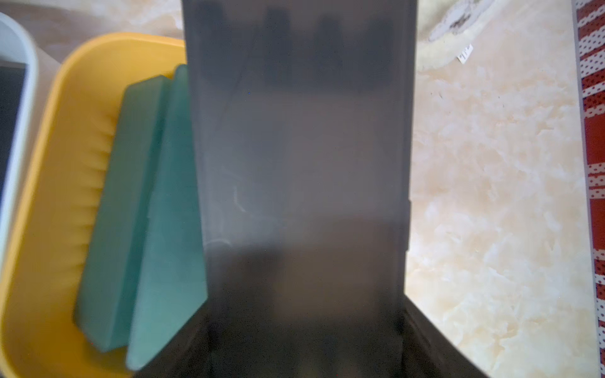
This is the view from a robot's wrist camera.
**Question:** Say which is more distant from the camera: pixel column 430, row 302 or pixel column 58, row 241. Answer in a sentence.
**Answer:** Measured from the camera, the farther of pixel column 430, row 302 and pixel column 58, row 241 is pixel column 430, row 302.

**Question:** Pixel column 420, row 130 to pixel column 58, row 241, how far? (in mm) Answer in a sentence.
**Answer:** The direct distance between pixel column 420, row 130 and pixel column 58, row 241 works out to 348 millimetres.

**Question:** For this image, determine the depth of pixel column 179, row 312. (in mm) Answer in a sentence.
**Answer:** Looking through the camera, pixel column 179, row 312 is about 143 millimetres away.

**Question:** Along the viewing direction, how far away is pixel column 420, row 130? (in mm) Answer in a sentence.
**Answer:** Pixel column 420, row 130 lies at roughly 252 millimetres from the camera.

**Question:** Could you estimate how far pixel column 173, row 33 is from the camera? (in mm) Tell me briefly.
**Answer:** Pixel column 173, row 33 sits 237 millimetres from the camera.

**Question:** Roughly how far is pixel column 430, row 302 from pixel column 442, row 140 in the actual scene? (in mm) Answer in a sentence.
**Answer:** The direct distance between pixel column 430, row 302 and pixel column 442, row 140 works out to 172 millimetres.

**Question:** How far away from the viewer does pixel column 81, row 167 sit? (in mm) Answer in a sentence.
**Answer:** Pixel column 81, row 167 has a depth from the camera of 170 millimetres.

